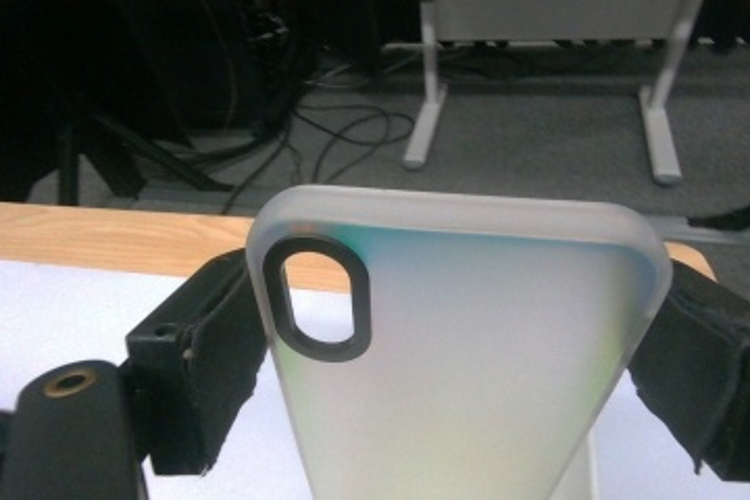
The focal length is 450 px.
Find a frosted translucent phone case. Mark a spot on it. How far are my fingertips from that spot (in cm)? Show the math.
Where the fingertips would meet: at (428, 275), depth ≈ 11.2 cm
Frosted translucent phone case: at (444, 407), depth ≈ 9.0 cm
Forward = object depth − fingertip depth = 9.0 − 11.2 = -2.2 cm
Right of the fingertips ≈ 0.2 cm
Down from the fingertips ≈ 2.5 cm
Total distance = √(forward² + right² + down²) = √((-2.2)² + 0.2² + 2.5²) = 3.3 cm
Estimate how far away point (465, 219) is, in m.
0.068
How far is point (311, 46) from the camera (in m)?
1.960
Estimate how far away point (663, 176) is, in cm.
128.3
